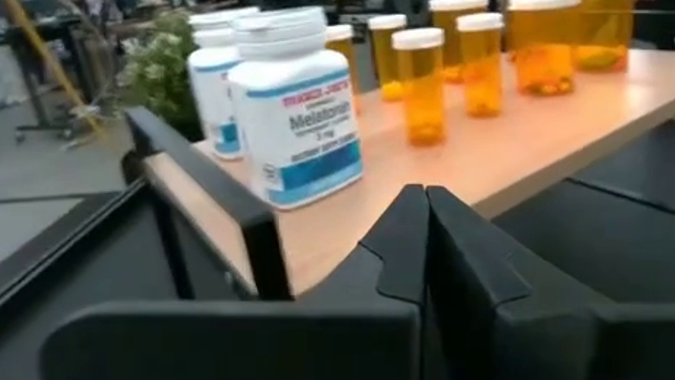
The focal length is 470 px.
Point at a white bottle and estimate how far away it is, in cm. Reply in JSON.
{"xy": [292, 94], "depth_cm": 19.6}
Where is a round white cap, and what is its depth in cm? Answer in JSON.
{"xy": [487, 21], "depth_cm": 27.8}
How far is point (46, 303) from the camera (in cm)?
40.8
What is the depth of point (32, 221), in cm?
238.9
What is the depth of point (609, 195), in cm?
48.2
